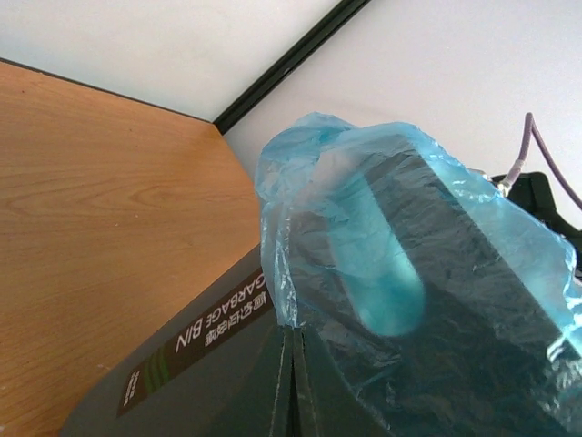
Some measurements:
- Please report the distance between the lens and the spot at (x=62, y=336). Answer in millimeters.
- 276 mm
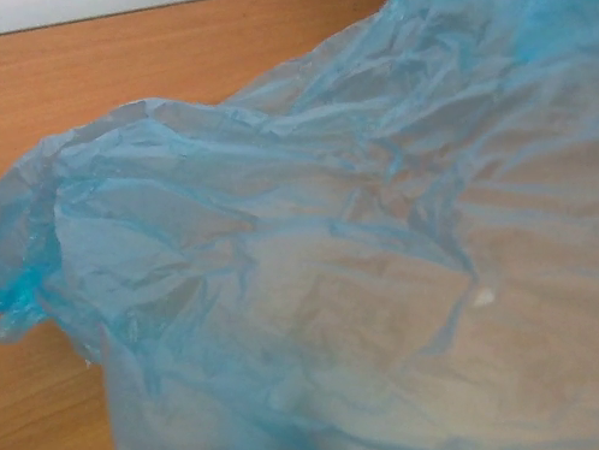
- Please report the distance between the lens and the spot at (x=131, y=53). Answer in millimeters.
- 497 mm
